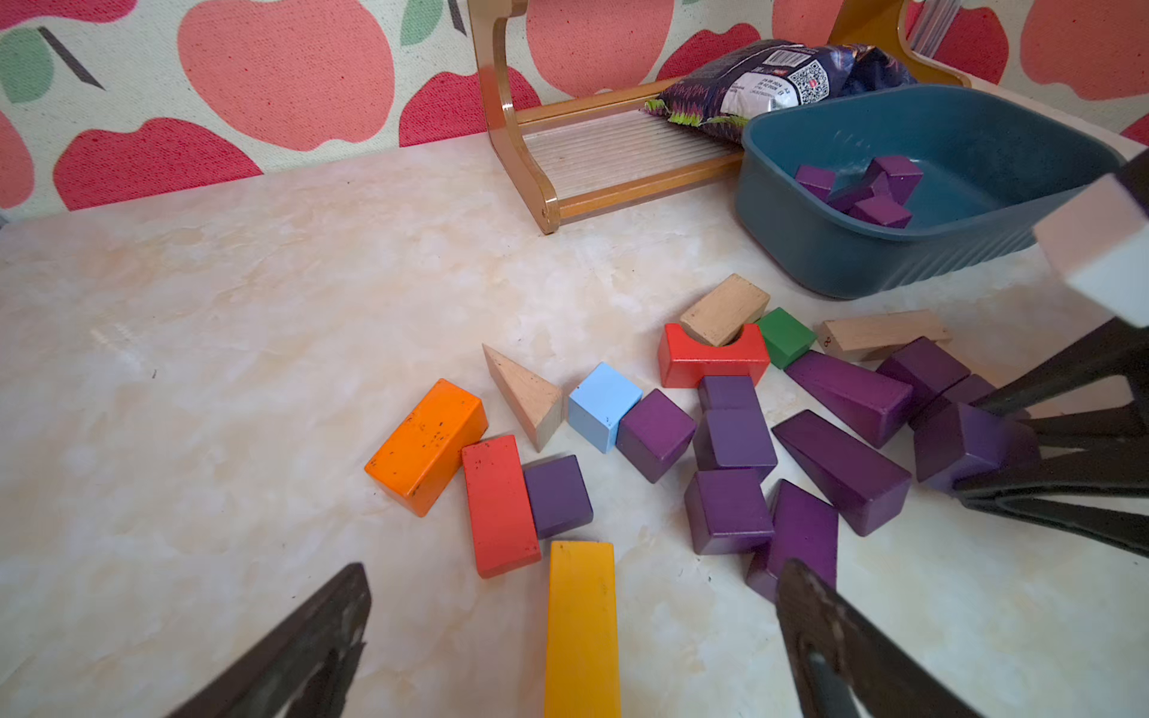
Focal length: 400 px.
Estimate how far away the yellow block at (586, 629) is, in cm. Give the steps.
True size ≈ 2.8 cm
Opposite edges: (548, 629), (617, 629)
Size in pixels = 617 - 548 = 69 px
Distance = focal length · true size / size in pixels = 400 · 2.8 / 69 = 16.2 cm
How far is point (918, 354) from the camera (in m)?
0.230
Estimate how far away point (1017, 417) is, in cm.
20.3
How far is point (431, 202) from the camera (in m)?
0.381
